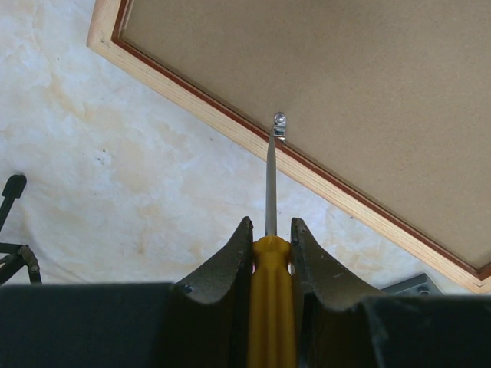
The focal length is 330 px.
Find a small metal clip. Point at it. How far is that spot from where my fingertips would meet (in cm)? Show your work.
Where the fingertips would meet: pixel (274, 227), depth ~ 14.9 cm
Small metal clip: pixel (279, 116), depth ~ 21.8 cm
Forward = object depth - fingertip depth = 21.8 - 14.9 = 6.9 cm
Right of the fingertips ~ 0.3 cm
Down from the fingertips ~ -6.3 cm
Distance = sqrt(forward**2 + right**2 + down**2) = sqrt(6.9**2 + 0.3**2 + (-6.3)**2) = 9.3 cm
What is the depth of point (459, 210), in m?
0.230
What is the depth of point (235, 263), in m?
0.092
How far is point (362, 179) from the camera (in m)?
0.232
